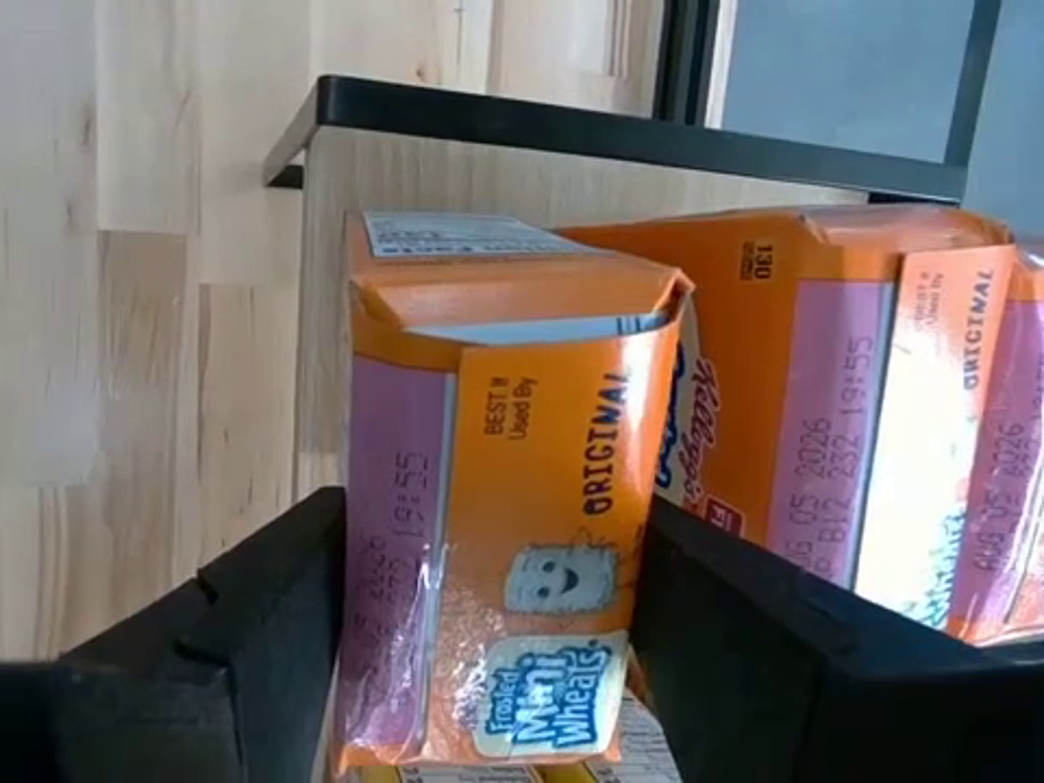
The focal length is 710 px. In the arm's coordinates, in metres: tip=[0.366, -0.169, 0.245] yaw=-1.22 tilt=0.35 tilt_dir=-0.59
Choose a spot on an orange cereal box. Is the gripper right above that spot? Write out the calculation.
Orange cereal box: at (516, 322)
Where the gripper would land: (488, 512)
Offset right in the picture ≈ -0.008 m (measured parallel to the ground, though from here the point appears right of the landing spot)
Offset up in the picture ≈ 0.031 m
Picture right, in the arm's axes = (cos(yaw), sin(yaw)) = (cos(-1.22), sin(-1.22)) = (0.344, -0.939)
Picture up, in the arm's axes = (-sin(yaw), cos(yaw)) = (0.939, 0.344)
Move = offset right × picture right + offset up × picture up = -0.008 × (0.344, -0.939) + 0.031 × (0.939, 0.344) = (0.026, 0.018) m
Goal = tip + move = (0.366, -0.169) + (0.026, 0.018) = (0.392, -0.151) m
Length of the move = √(0.026² + 0.018²) = 0.032 m
Lined up (within 0.02 m)? 0.032 ≥ 0.02, so no
